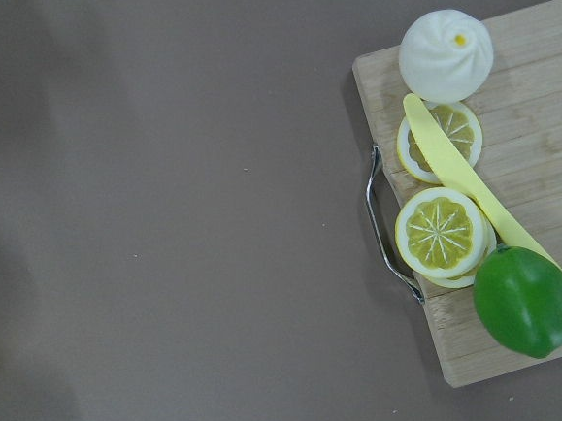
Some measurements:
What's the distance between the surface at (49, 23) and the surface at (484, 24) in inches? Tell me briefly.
Roughly 12.6 inches in a straight line.
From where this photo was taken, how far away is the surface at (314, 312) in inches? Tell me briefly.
It's roughly 13.1 inches from the lens.
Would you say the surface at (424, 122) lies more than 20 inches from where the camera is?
no
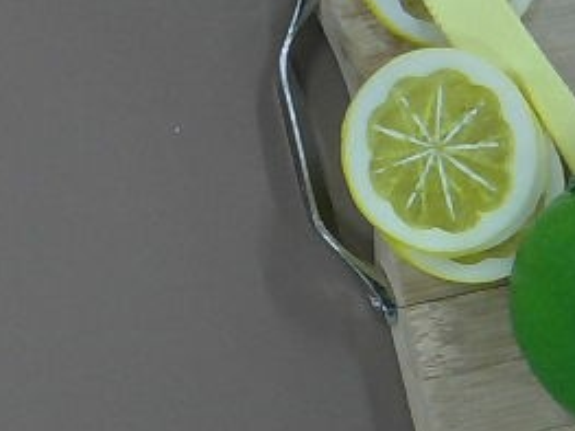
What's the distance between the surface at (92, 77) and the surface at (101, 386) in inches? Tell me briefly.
Roughly 3.8 inches in a straight line.
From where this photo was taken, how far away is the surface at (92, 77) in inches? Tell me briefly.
It's roughly 12.6 inches from the lens.
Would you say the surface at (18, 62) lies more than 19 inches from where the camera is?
no
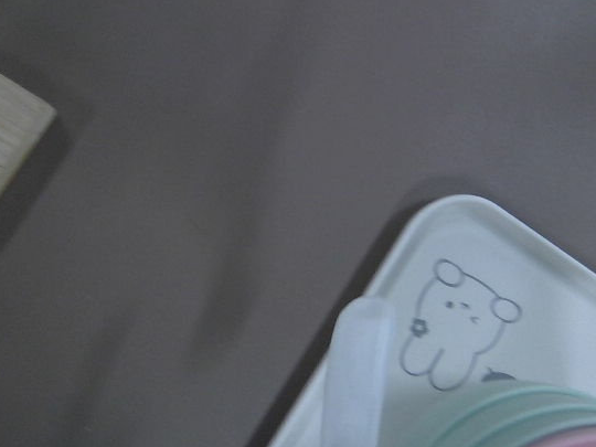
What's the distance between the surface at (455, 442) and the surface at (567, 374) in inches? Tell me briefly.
Roughly 4.5 inches in a straight line.
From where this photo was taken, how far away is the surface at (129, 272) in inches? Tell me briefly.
It's roughly 9.7 inches from the lens.
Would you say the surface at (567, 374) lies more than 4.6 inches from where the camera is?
yes
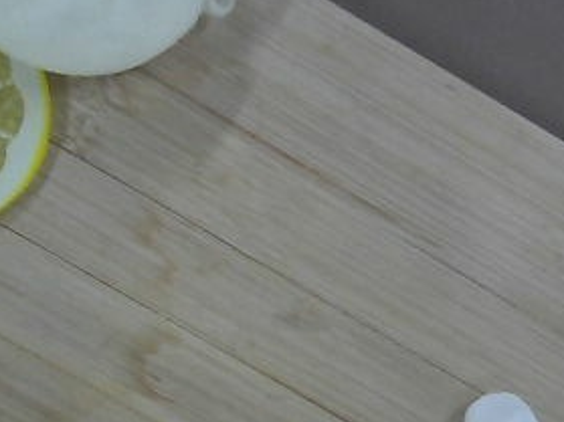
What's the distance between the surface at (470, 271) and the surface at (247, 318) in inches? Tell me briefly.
Roughly 2.2 inches in a straight line.
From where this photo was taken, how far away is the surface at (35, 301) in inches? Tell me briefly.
It's roughly 8.9 inches from the lens.
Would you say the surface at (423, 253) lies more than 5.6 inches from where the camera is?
yes
